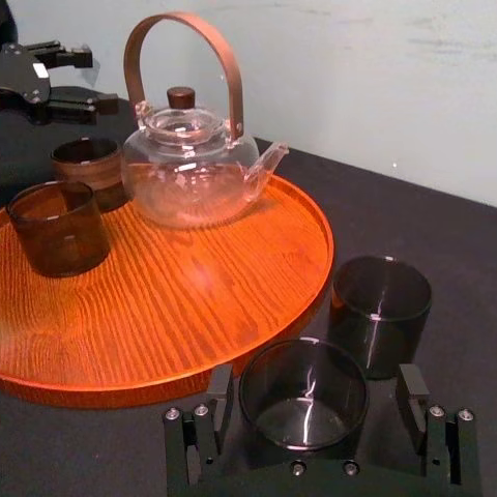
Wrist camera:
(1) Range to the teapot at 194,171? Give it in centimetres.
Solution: 38.5
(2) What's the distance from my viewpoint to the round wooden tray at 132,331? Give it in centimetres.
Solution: 30.3
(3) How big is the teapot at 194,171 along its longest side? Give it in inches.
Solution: 7.6
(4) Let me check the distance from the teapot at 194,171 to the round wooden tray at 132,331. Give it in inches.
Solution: 6.3
